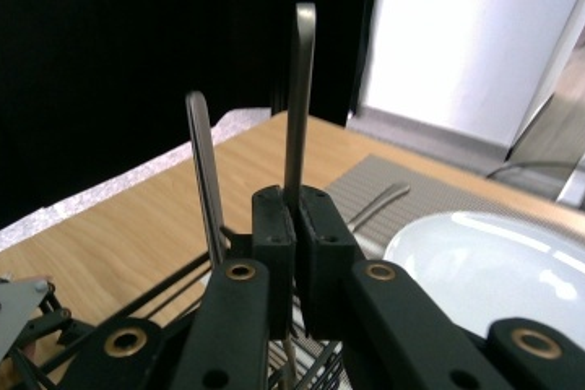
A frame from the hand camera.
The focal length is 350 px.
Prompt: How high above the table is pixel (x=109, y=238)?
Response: Roughly 0 millimeters.

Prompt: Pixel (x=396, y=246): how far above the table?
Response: Roughly 15 millimeters.

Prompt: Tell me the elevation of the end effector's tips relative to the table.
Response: Roughly 179 millimeters.

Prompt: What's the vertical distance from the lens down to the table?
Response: Roughly 253 millimeters.

